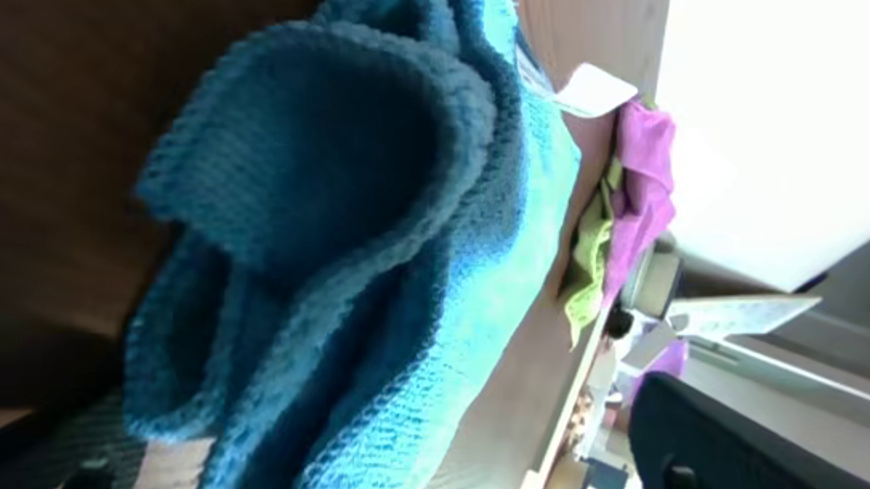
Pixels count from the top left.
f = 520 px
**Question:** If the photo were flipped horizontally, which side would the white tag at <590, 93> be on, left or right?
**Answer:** left

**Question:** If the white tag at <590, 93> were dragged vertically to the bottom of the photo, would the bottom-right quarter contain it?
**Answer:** yes

